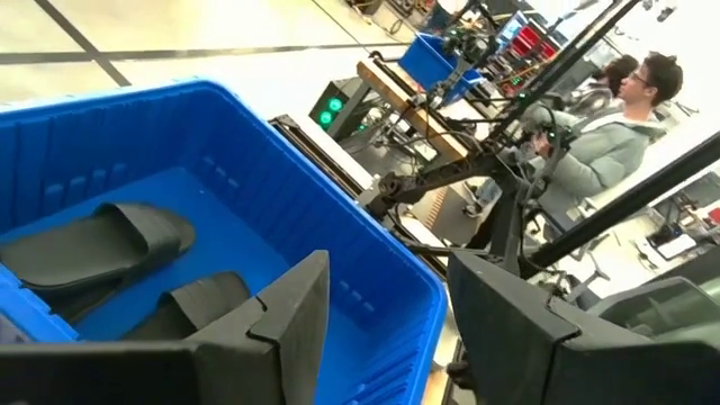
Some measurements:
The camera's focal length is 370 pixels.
Q1. my fingertips and the black rubber slide at (75, 262): how far apart? (Unit: centimetres)
A1. 42.7 cm

